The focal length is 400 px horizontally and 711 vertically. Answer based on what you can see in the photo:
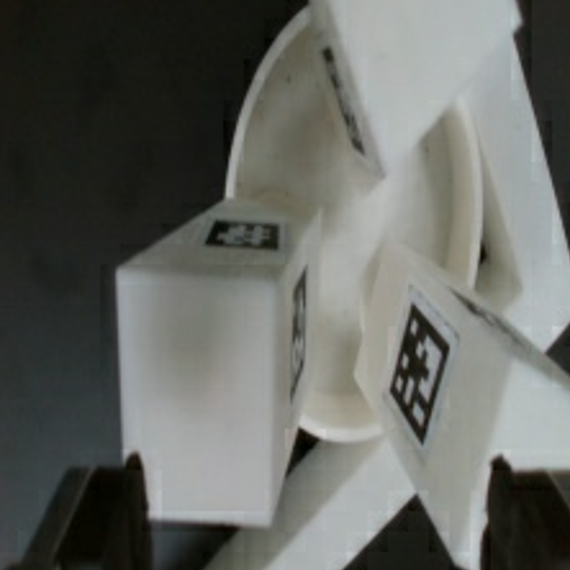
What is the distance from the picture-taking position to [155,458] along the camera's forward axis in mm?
95

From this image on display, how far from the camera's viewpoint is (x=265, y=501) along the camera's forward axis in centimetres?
9.6

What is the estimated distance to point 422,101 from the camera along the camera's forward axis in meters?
0.09

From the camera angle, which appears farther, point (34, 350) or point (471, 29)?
point (34, 350)

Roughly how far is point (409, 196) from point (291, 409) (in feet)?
0.30

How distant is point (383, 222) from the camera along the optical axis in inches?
7.10

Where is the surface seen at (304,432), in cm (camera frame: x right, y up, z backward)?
(1.0, -4.2, -20.6)

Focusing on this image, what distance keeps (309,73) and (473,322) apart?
0.09 metres

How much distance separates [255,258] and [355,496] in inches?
4.01

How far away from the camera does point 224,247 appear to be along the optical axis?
4.18 inches

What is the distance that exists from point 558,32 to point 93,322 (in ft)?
0.73

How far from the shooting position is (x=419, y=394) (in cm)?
12.9

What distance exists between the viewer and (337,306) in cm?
18.4

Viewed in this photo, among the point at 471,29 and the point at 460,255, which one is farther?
the point at 460,255

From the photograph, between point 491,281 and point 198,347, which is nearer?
point 198,347

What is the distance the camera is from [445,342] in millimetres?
121

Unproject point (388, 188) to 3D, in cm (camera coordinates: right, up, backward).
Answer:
(4.6, 2.4, -17.8)

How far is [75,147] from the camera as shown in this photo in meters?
0.18

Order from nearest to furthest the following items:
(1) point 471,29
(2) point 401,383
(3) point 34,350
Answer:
(1) point 471,29 → (2) point 401,383 → (3) point 34,350

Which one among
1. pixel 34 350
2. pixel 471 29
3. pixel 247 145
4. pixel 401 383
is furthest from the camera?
pixel 34 350

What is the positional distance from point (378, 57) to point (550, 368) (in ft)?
0.23

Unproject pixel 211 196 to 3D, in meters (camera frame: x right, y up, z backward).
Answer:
(-0.033, 0.023, -0.184)

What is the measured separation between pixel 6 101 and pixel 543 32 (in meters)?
0.23
